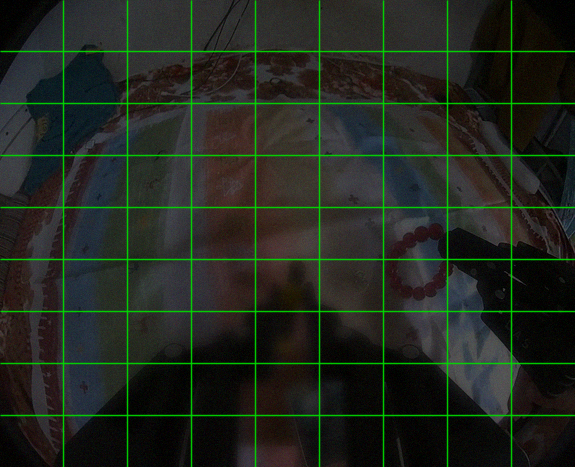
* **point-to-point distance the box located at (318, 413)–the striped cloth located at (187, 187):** 37.0 cm
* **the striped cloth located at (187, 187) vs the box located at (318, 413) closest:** The box
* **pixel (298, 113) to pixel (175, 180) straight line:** 31.3 cm
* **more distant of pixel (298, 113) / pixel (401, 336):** Pixel (298, 113)
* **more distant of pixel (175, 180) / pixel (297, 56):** Pixel (297, 56)
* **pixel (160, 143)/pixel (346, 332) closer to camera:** Pixel (346, 332)
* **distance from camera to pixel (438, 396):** 4.2 cm
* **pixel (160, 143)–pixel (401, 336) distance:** 55.2 cm
